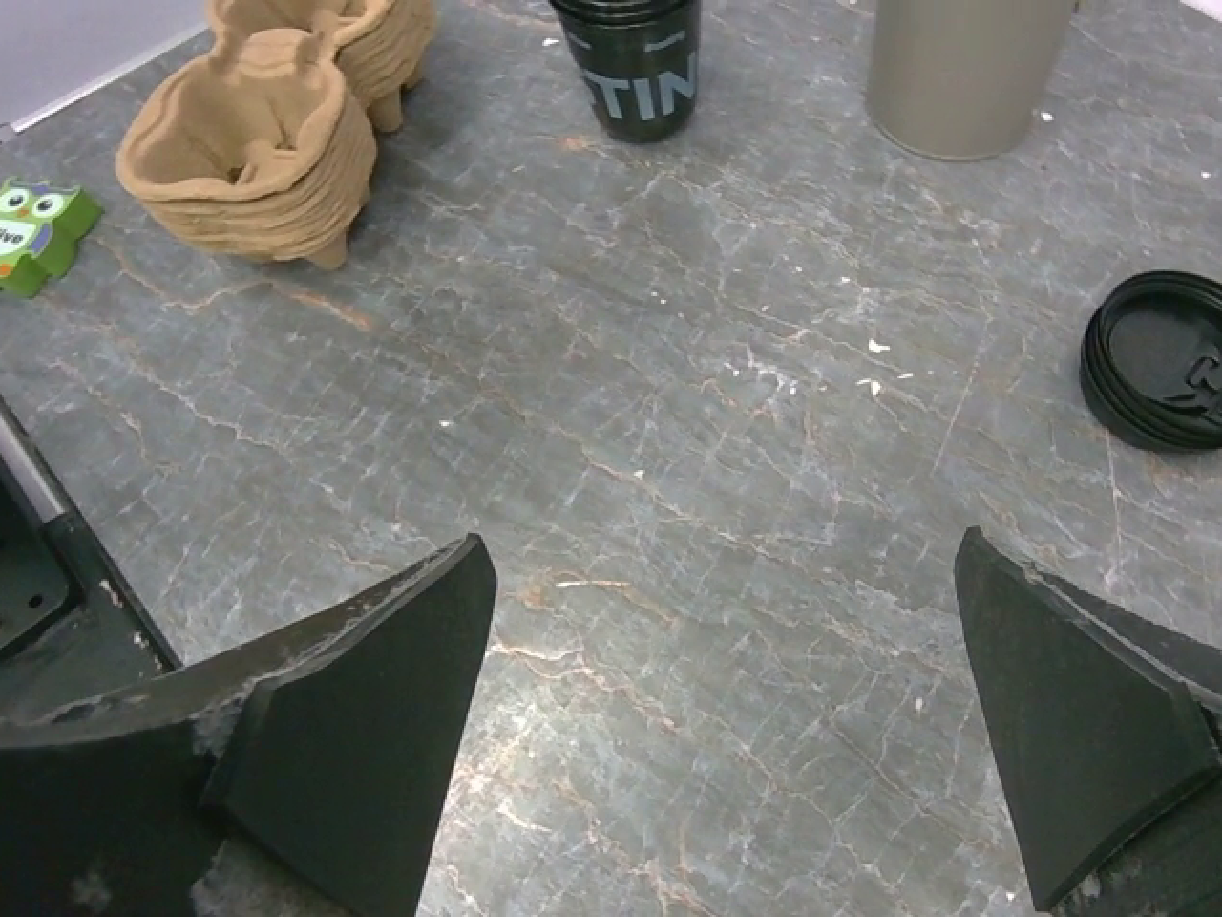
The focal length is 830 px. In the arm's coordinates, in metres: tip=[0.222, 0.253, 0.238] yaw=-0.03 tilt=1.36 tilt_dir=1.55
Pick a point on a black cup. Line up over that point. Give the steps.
Black cup: pixel (631, 85)
Spot straight below the gripper: (741, 743)
Gap right in the picture ≈ -0.059 m
Gap up in the picture ≈ 0.336 m
Picture right, in the arm's axes = (cos(yaw), sin(yaw)) = (cos(-0.03), sin(-0.03)) = (1.000, -0.030)
Picture up, in the arm's axes = (-sin(yaw), cos(yaw)) = (0.030, 1.000)
Move = gap right · picture right + gap up · picture up = -0.059 · (1.000, -0.030) + 0.336 · (0.030, 1.000) = (-0.049, 0.338) m
Goal = tip + move = (0.222, 0.253) + (-0.049, 0.338) = (0.173, 0.591) m
Distance to move = √((-0.049)² + 0.338²) = 0.342 m
Lined up before moving (within 0.02 m)? 0.342 ≥ 0.02, so no
